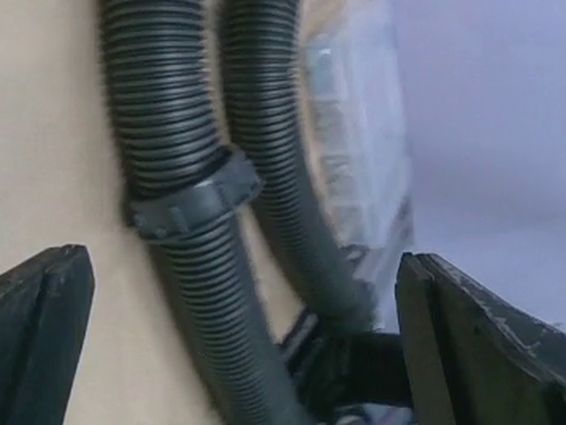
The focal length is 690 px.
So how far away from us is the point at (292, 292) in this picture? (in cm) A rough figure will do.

Roughly 55cm from the viewpoint.

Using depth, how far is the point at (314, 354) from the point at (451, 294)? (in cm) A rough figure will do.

roughly 46cm

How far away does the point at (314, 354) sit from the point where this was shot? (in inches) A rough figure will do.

The depth is 22in.

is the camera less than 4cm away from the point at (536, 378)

no

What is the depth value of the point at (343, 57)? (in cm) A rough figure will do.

Somewhere near 57cm.

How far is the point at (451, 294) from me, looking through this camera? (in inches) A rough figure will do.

Roughly 4in.

